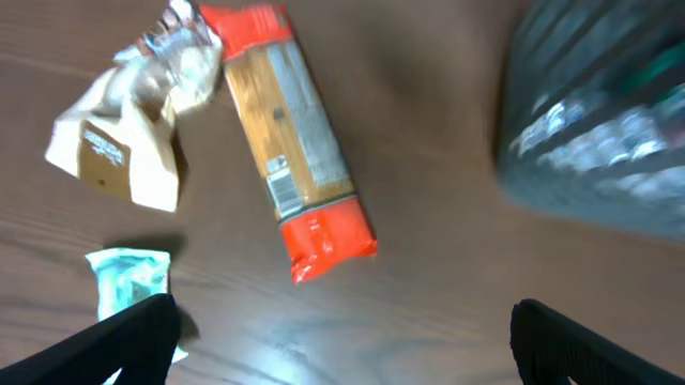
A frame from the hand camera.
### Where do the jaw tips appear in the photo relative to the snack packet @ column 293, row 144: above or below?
below

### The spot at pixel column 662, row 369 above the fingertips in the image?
no

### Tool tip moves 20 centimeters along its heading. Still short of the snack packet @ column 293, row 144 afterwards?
yes

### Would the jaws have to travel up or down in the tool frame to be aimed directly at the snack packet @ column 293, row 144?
down

